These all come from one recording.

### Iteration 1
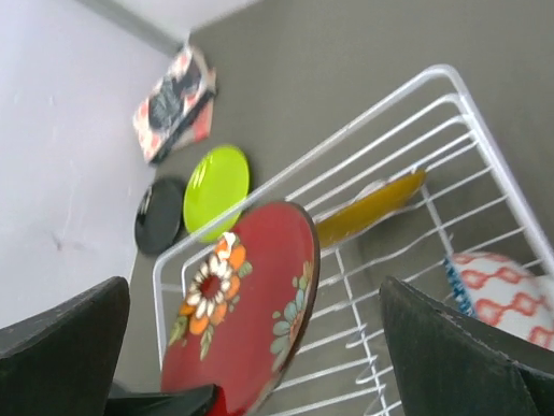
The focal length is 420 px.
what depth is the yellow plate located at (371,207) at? Its depth is about 341 millimetres.
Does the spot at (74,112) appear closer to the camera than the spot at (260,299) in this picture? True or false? False.
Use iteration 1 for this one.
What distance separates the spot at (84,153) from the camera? Approximately 808 millimetres.
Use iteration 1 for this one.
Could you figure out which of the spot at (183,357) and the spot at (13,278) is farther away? The spot at (13,278) lies farther out.

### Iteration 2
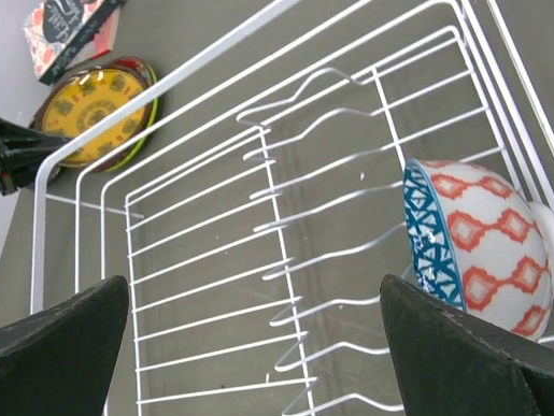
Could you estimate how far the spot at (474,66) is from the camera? Roughly 320 millimetres from the viewpoint.
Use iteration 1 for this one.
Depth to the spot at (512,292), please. It's roughly 258 millimetres from the lens.
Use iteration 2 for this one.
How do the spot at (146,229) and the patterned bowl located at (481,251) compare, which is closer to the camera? The patterned bowl located at (481,251) is nearer.
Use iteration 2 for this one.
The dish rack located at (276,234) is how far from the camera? That's 379 millimetres.
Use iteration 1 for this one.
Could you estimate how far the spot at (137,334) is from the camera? Estimated at 726 millimetres.
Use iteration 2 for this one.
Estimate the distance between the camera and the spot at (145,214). It's 484 millimetres away.
